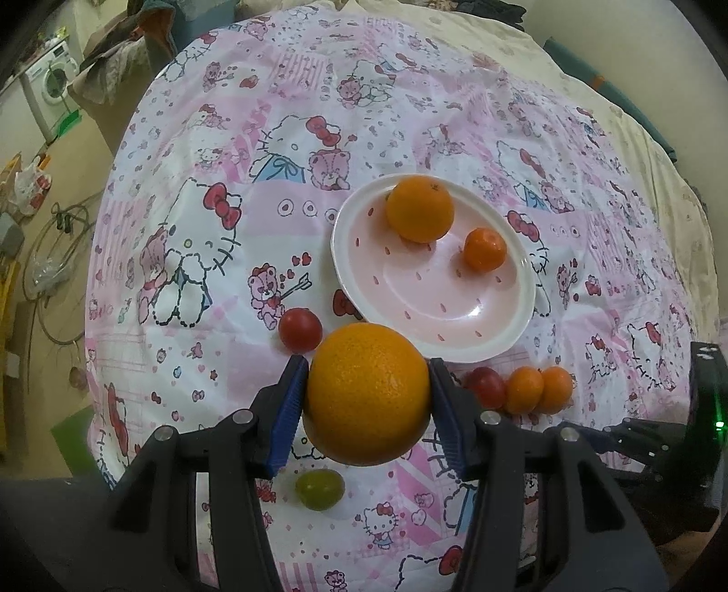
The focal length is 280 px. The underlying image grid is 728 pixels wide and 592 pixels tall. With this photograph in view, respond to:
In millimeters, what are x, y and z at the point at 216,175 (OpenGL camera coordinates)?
(-140, 110, -221)

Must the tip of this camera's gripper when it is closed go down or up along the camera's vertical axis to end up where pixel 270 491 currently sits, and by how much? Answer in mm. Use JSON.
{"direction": "down", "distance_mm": 101}

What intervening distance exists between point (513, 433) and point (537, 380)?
16.4cm

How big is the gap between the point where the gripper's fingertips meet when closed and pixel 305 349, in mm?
75

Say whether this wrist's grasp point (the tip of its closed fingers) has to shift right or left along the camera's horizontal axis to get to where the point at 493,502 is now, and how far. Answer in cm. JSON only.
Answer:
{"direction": "right", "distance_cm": 2.9}

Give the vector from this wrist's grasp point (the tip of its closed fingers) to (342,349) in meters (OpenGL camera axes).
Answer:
(-0.008, 0.013, 0.027)

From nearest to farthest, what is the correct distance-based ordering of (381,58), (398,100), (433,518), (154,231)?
(433,518) → (154,231) → (398,100) → (381,58)

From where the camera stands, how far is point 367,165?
28.4 cm

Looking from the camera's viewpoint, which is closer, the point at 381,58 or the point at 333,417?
the point at 333,417

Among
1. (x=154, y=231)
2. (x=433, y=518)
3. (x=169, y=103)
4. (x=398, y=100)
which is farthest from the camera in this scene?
(x=398, y=100)

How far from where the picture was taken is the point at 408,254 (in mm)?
260

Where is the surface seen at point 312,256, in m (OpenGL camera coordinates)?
(-0.044, 0.030, -0.228)

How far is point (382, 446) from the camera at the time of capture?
0.289 feet

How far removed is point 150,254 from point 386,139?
0.282 metres

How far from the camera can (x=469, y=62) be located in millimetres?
517

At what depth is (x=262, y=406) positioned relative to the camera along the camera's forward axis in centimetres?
8.3

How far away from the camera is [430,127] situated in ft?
1.091

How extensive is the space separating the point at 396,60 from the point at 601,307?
1.851ft

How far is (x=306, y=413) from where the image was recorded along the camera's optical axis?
98 millimetres

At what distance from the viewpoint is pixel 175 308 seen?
174 mm

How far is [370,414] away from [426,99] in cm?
47.7

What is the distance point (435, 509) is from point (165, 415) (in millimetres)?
206

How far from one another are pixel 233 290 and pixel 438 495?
0.728ft

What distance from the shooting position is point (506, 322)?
0.229 meters

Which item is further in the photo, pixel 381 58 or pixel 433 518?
pixel 381 58

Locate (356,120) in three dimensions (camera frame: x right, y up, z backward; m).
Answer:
(-0.012, 0.218, -0.310)

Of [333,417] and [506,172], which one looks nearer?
[333,417]
